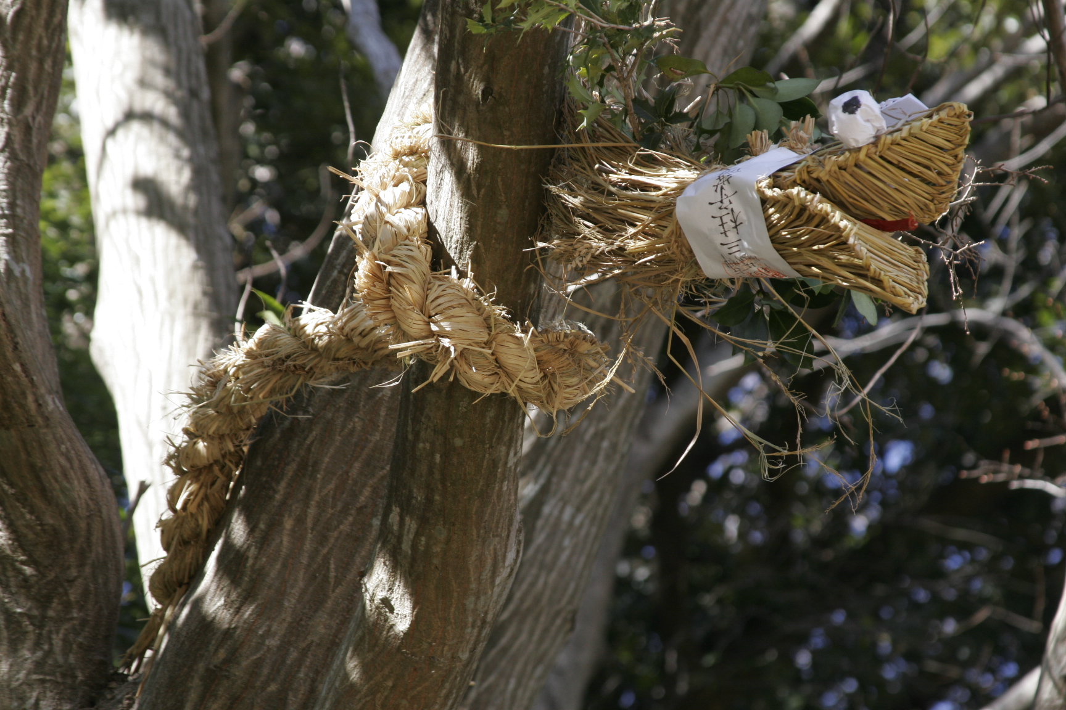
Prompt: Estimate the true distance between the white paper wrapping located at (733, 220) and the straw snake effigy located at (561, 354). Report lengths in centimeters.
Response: 28.8 cm

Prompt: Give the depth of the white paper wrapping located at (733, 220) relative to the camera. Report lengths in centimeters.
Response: 124.7 cm

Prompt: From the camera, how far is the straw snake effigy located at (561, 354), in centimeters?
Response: 142.9 cm

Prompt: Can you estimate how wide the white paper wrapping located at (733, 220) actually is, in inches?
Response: 3.7 in

